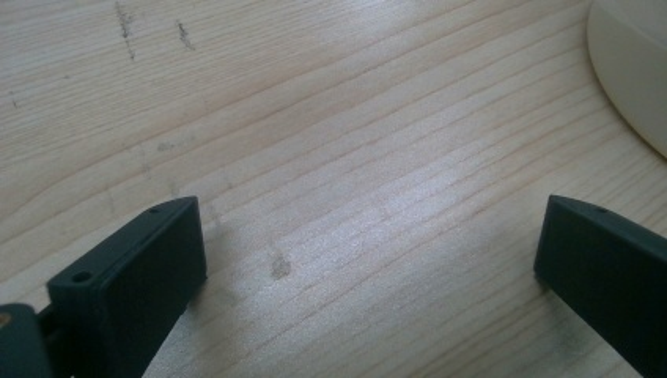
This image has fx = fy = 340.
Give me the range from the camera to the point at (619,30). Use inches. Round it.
5 in.

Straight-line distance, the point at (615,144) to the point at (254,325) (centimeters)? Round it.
13 cm.

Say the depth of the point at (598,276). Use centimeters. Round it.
7 cm.

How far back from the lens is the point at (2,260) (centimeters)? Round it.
10 cm.

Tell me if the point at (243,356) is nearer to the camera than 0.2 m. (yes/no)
Yes.

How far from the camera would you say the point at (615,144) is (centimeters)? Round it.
12 cm.

